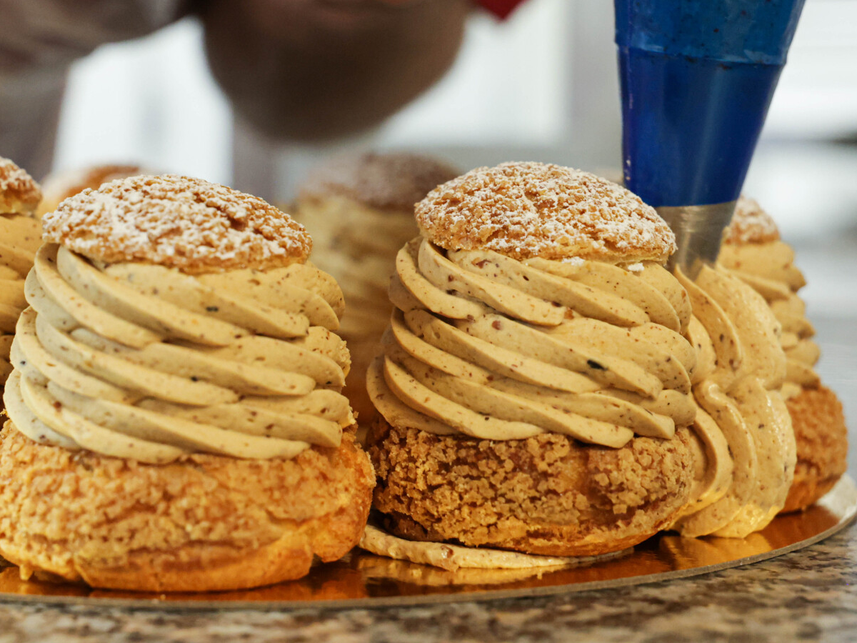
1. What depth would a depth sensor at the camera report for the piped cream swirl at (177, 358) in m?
0.315 m
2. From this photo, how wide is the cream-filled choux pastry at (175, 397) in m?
0.075 m
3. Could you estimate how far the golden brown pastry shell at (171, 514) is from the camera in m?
0.312 m
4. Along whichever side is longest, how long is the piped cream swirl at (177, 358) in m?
0.060 m
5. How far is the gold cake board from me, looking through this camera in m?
0.324 m
